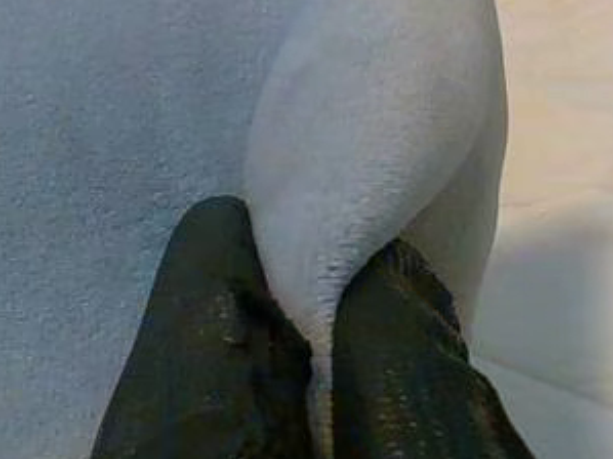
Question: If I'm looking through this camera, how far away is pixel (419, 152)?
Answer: roughly 3.3 inches

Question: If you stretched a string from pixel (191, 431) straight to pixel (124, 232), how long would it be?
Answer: roughly 1.8 inches

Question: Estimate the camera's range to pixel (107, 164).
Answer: roughly 4.2 inches

